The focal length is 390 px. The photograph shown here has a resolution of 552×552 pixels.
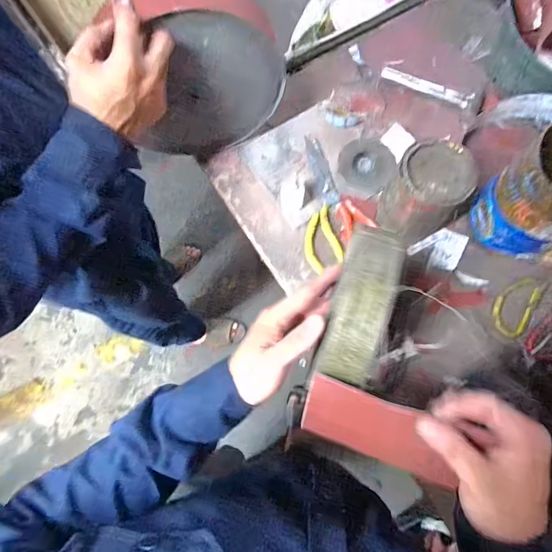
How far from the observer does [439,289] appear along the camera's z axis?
561 mm

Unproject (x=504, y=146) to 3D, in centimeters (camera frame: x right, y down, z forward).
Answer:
(35.9, -20.4, 61.0)

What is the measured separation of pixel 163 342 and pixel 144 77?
84.8cm

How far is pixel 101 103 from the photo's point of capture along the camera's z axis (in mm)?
401

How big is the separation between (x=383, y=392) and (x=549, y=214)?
293 millimetres

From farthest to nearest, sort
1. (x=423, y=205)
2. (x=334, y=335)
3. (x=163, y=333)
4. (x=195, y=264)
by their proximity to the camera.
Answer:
(x=195, y=264) → (x=163, y=333) → (x=423, y=205) → (x=334, y=335)

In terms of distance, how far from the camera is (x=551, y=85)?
61.0 cm

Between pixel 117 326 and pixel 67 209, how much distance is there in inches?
21.07

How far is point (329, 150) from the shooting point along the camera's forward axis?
622mm

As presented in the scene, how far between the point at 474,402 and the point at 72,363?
1529 millimetres

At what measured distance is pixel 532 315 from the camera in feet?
1.810

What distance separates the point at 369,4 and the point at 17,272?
88.5cm

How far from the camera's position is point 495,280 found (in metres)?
0.563

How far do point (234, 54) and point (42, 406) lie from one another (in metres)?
1.479

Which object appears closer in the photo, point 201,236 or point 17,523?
point 17,523

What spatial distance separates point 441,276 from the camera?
0.566 meters

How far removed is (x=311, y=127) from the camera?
0.630 m

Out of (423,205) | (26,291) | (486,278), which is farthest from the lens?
(486,278)

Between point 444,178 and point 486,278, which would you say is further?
point 486,278

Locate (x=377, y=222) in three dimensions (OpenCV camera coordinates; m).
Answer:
(0.154, -0.082, 0.591)

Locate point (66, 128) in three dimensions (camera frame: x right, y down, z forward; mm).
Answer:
(-222, -156, 410)

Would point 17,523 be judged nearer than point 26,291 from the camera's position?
Yes

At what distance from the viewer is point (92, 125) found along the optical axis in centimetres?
42.4
